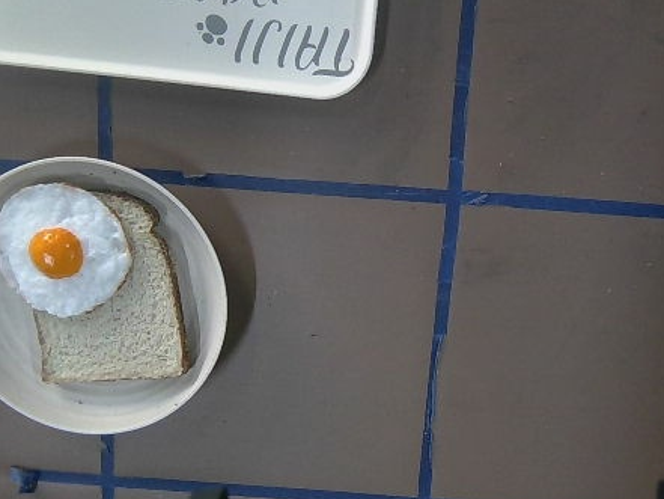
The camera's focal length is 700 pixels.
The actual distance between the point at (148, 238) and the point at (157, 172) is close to 1.9 inches.
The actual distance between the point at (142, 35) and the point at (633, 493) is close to 19.2 inches.
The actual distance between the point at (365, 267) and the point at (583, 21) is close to 8.8 inches.
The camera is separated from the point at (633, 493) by 20.5 inches.
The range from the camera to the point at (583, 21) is 17.9 inches.
